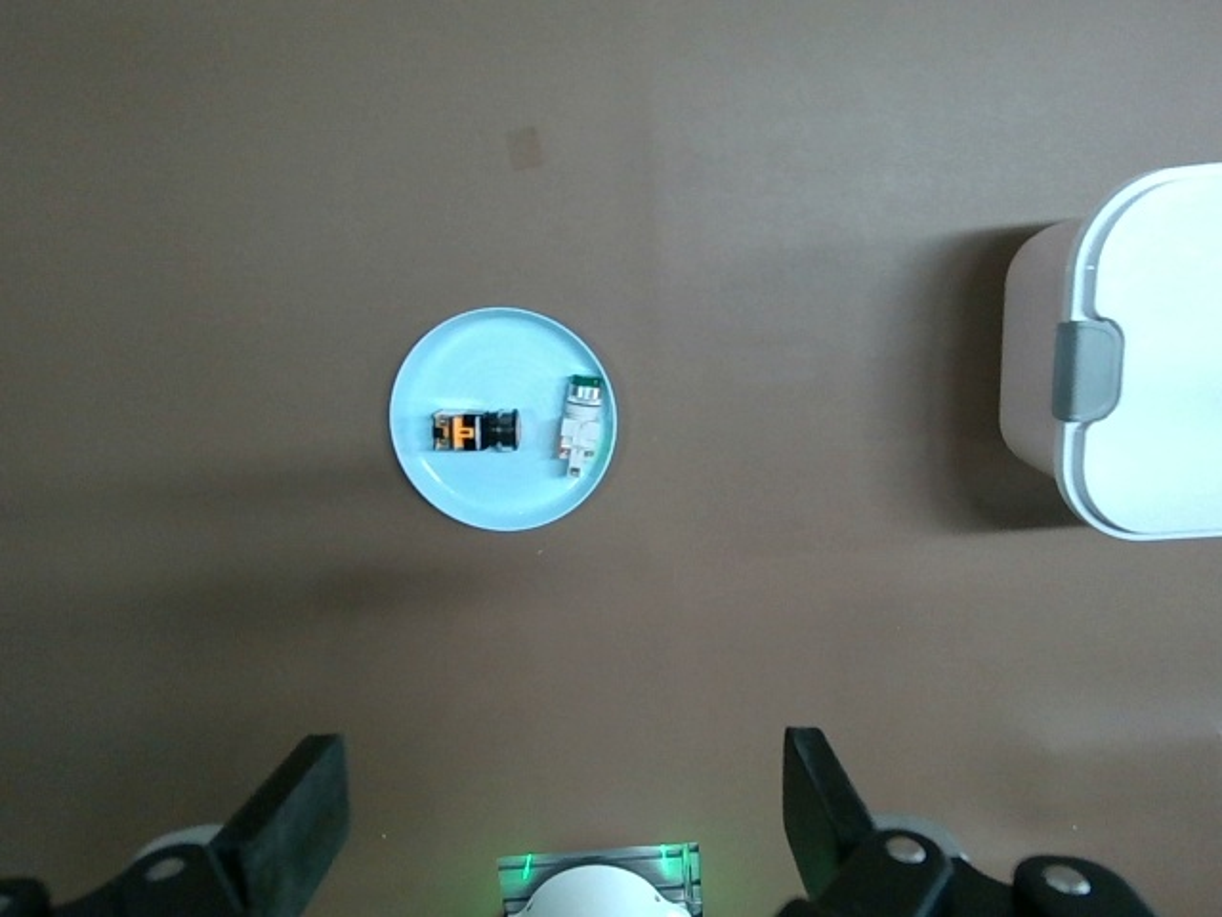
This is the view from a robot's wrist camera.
How far is the light blue plate from me, looking through this camera? A rough figure will do.

61 cm

is the light blue plate over 40 cm wide
Answer yes or no.

no

